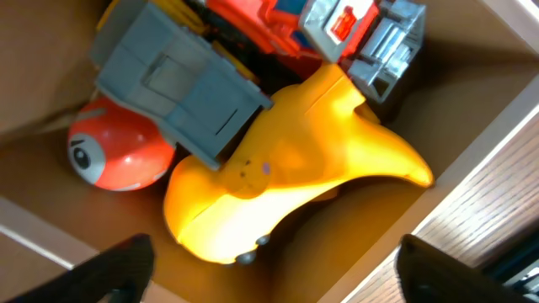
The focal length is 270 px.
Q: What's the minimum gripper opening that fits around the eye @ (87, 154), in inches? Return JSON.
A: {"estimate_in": 1}
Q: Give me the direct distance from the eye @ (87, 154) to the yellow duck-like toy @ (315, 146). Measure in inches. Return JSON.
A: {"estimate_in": 5}
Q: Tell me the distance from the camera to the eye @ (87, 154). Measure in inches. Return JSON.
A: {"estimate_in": 5}
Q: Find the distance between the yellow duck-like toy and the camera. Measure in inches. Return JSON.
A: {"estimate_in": 5}
